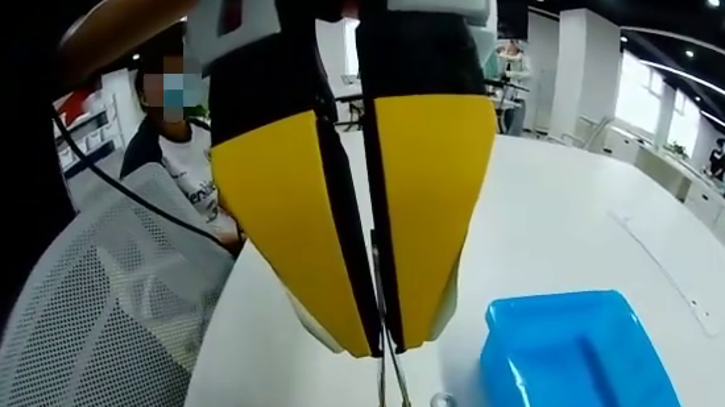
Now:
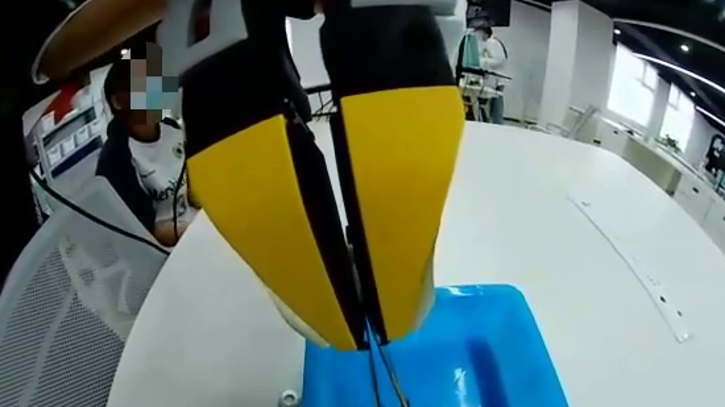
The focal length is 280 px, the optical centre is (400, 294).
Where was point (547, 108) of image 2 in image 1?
[558, 118]
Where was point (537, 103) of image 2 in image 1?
[547, 112]
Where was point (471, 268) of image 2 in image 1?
[560, 277]
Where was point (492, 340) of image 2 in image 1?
[597, 337]
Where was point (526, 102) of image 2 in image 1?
[536, 111]
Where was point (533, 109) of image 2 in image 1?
[543, 119]
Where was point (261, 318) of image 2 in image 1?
hidden
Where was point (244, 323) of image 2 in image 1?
hidden
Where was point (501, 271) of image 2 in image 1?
[582, 281]
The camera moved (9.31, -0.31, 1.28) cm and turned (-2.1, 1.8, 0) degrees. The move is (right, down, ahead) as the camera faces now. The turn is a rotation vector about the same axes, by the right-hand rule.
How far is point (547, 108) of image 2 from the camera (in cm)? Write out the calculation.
In image 1: (558, 118)
Lens distortion: too large to triangulate
Depth ~ 282.4 cm
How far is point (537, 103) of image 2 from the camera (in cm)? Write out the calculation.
In image 1: (547, 112)
Lens distortion: too large to triangulate
Depth ~ 318.0 cm
